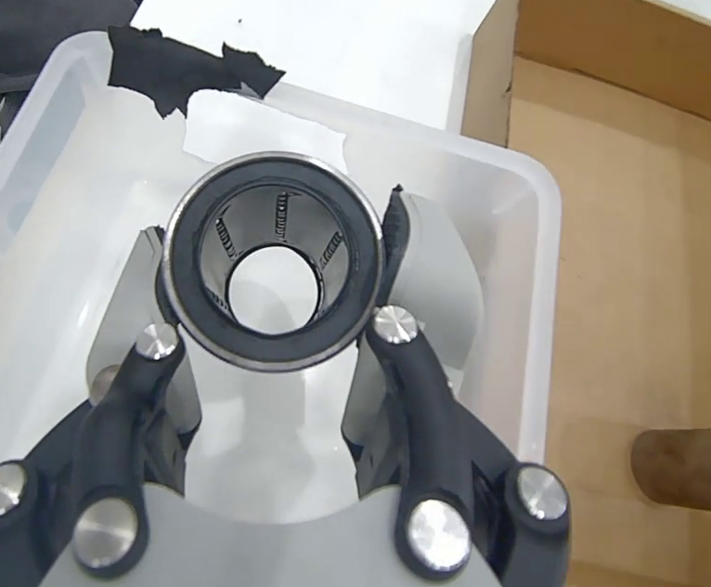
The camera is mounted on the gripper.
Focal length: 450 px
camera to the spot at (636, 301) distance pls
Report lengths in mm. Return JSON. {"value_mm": 288}
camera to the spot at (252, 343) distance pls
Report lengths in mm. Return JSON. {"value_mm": 101}
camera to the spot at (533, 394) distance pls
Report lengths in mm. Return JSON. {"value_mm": 153}
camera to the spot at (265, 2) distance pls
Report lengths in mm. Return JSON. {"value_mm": 283}
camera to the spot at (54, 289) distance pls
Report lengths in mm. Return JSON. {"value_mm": 210}
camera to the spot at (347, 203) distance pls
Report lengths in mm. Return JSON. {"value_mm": 108}
